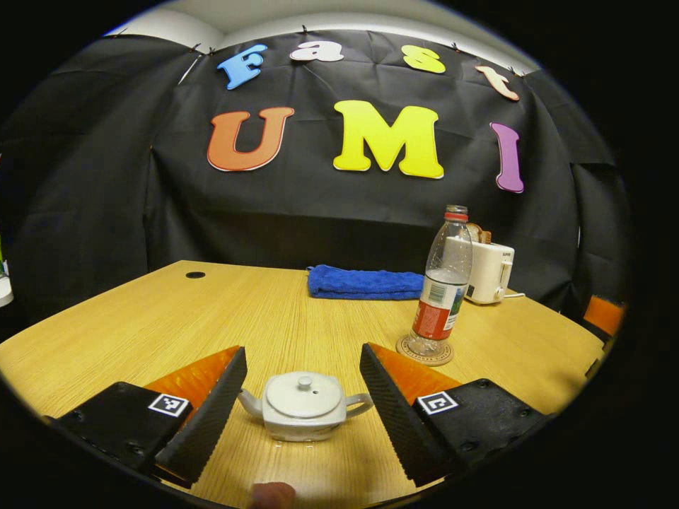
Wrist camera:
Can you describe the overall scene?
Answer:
A gripper with black and orange fingers is facing a small pale teapot on a light wooden table. Other household items sit further back on the table. Behind it hangs a black curtain with colourful letters on it.
Could you check which is nearer to the camera, the white teapot @ x=303, y=408 or the round coaster @ x=432, y=361?
Answer:
white teapot
Distance, the round coaster @ x=432, y=361 to the white toaster @ x=489, y=272, in millimeters? Digits only.
Answer:
324
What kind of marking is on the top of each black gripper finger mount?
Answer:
Each one has a square black-and-white fiducial marker on it.
The spot at pixel x=288, y=363 or the wooden table @ x=251, y=311, farther from camera?
Answer:
wooden table @ x=251, y=311
How far off is the folded blue towel @ x=364, y=281 from whoever took this picture, in millimeters? Digits only.
Answer:
532
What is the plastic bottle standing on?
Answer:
A round coaster
